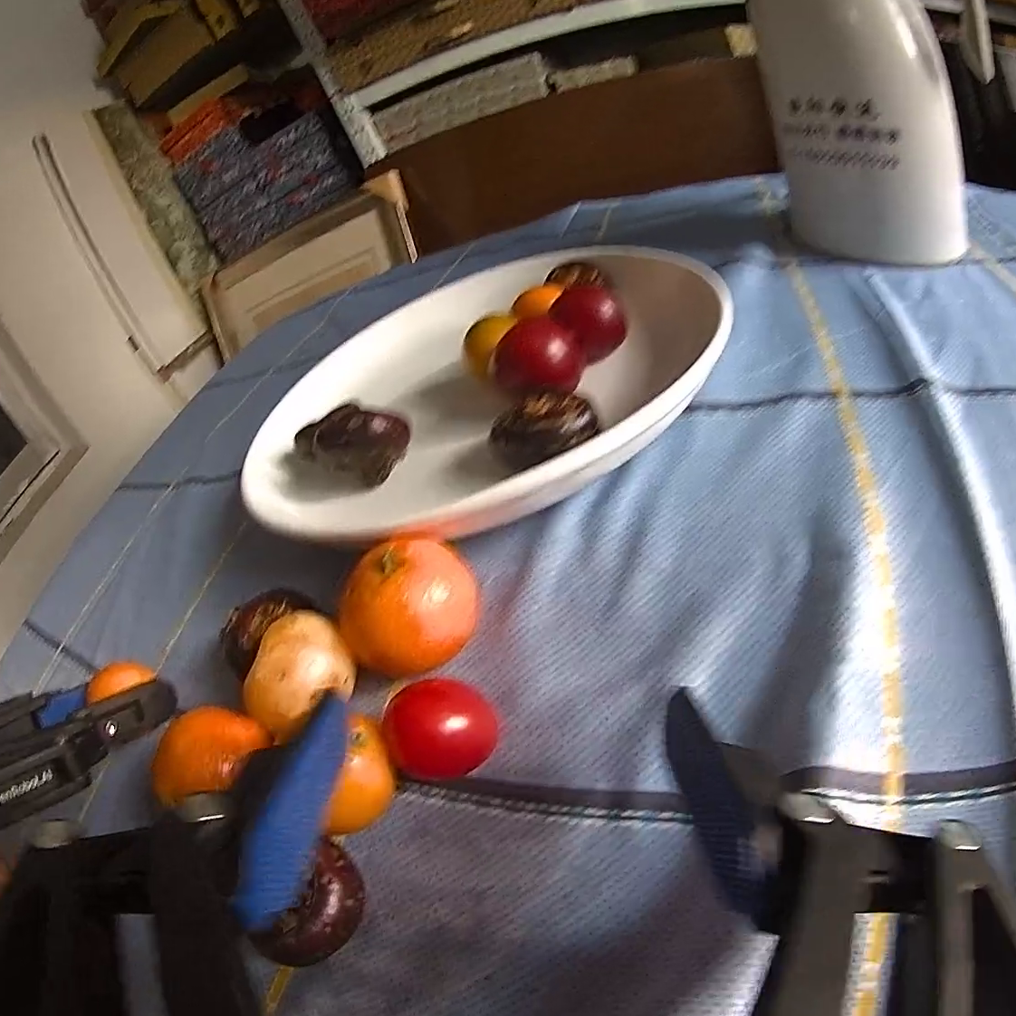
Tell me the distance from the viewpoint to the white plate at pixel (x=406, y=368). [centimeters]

34 cm

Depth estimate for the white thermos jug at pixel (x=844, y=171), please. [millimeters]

237 mm

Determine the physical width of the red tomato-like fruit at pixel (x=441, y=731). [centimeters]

3 cm

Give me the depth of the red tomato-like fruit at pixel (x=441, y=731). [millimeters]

137 mm

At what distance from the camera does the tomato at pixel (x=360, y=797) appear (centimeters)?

13 cm

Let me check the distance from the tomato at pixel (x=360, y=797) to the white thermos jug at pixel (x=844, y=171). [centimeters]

40 cm

